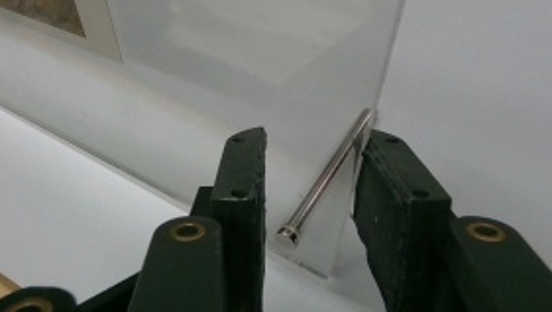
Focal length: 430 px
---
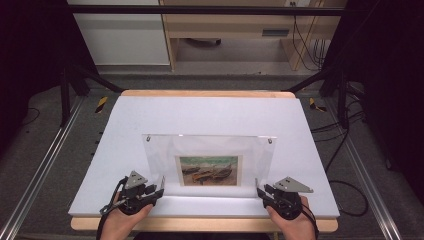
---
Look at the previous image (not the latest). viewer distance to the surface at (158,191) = 17.7 cm
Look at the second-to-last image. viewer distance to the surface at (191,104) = 19.2 cm
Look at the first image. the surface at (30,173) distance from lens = 18.3 cm
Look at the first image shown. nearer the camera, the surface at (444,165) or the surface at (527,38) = The surface at (444,165)
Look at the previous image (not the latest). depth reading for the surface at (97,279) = 15.9 cm
